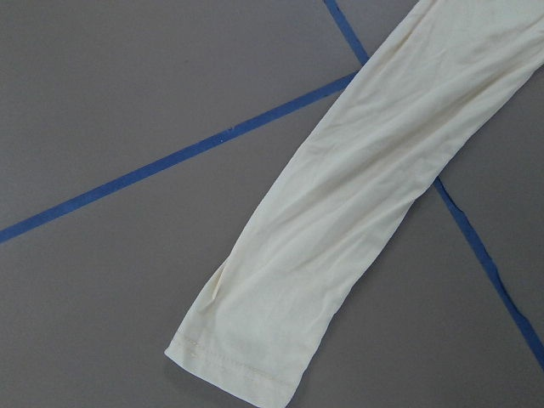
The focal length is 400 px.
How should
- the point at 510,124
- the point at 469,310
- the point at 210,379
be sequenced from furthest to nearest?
the point at 510,124 > the point at 469,310 > the point at 210,379

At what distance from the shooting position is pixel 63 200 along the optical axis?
32.2cm

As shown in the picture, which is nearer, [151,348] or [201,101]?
[151,348]

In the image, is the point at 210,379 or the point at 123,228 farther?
the point at 123,228

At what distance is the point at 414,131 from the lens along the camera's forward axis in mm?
328

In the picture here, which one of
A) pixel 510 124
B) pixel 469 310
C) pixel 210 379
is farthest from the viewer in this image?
pixel 510 124

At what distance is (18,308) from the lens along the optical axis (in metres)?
0.30

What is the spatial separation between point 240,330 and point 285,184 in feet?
0.39

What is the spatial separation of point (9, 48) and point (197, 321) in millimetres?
296

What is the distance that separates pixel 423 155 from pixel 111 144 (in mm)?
258

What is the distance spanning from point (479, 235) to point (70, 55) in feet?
1.24

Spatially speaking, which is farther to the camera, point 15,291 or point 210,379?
point 15,291

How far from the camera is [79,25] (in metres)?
0.36

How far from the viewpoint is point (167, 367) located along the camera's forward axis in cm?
29.4

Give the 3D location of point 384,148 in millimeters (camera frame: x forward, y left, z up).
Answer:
(324, -92, 47)

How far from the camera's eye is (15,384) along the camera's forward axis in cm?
29.1

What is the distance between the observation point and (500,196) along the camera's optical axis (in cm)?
32.0

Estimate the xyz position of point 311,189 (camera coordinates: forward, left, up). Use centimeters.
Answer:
(31.4, -3.1, 1.3)

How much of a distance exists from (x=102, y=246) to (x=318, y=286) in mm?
173

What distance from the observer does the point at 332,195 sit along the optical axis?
317mm

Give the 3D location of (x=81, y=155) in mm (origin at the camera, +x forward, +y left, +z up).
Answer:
(330, 160, 42)

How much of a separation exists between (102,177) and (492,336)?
1.083 ft

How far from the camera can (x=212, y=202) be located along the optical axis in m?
0.32
